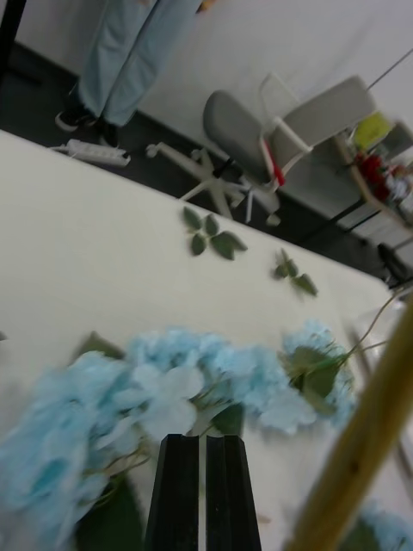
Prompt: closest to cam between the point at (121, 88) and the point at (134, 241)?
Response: the point at (134, 241)

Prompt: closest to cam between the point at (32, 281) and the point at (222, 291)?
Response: the point at (32, 281)

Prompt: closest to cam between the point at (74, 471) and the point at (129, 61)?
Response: the point at (74, 471)

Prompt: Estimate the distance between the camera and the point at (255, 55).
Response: 73.6 inches

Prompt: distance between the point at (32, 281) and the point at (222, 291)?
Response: 11.2 inches

